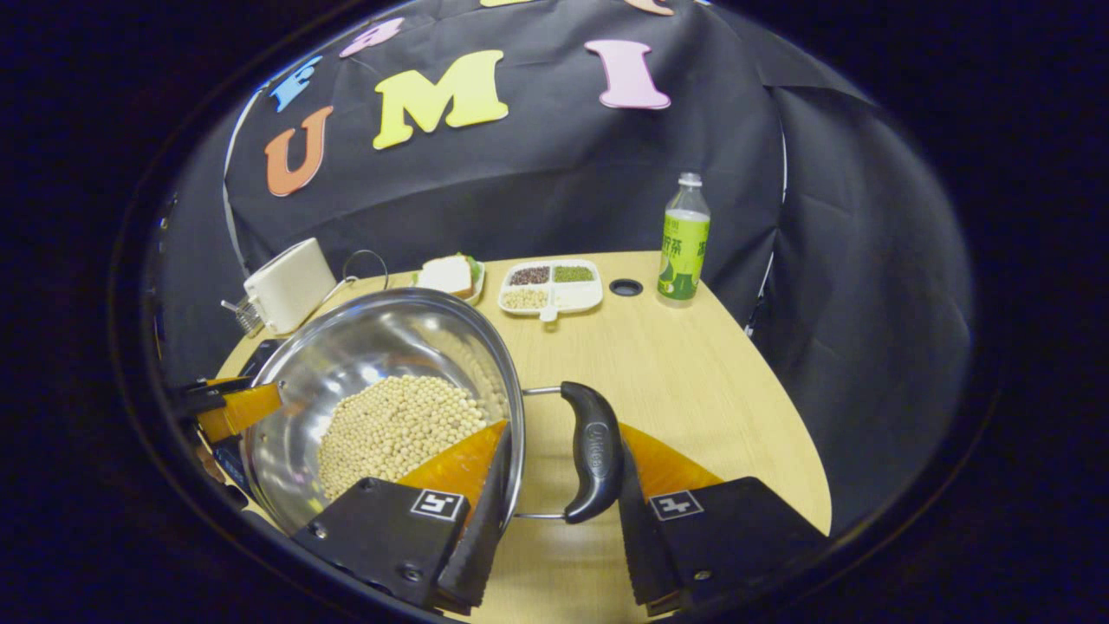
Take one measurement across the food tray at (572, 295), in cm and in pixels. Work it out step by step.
Actual size ≈ 16.6 cm
Edge pixels: (499, 293), (602, 287)
Size in the image = √((602 − 499)² + (293 − 287)²) = 103 px
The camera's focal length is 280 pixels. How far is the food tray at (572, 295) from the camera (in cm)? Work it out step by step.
Distance from the camera = focal length × actual size / size in the image = 280 × 16.6 / 103 = 45.1 cm
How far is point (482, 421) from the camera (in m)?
0.20
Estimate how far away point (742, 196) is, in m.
0.55
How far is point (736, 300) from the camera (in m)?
0.76
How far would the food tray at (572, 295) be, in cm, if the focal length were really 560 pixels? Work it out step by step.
Distance from the camera = focal length × actual size / size in the image = 560 × 16.6 / 103 = 90.3 cm
